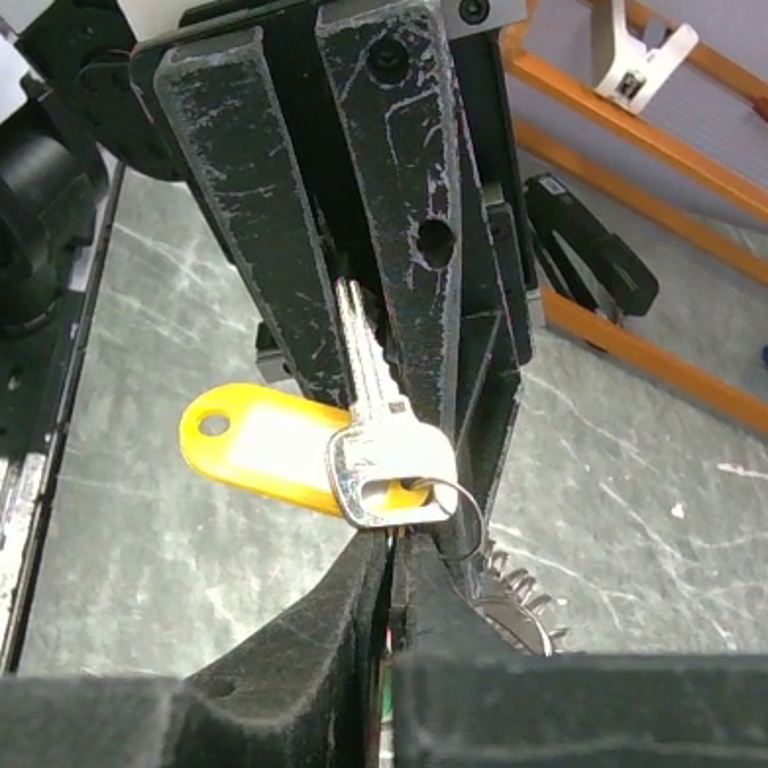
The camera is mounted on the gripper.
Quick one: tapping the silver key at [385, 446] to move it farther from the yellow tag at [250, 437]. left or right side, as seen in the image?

left

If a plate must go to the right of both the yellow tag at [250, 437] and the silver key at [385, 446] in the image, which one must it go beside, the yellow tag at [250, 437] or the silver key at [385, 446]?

the silver key

